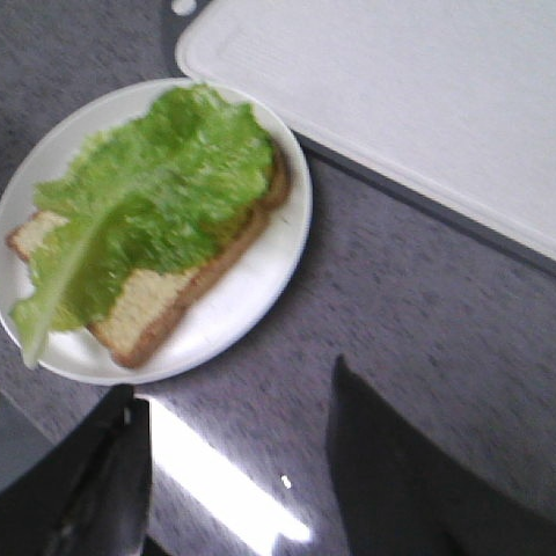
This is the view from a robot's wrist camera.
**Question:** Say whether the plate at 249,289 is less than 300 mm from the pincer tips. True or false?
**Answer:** True.

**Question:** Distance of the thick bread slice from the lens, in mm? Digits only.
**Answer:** 282

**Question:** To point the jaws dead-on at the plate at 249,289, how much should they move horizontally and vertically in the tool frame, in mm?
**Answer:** right by 8, then down by 42

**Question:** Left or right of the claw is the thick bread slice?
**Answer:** left

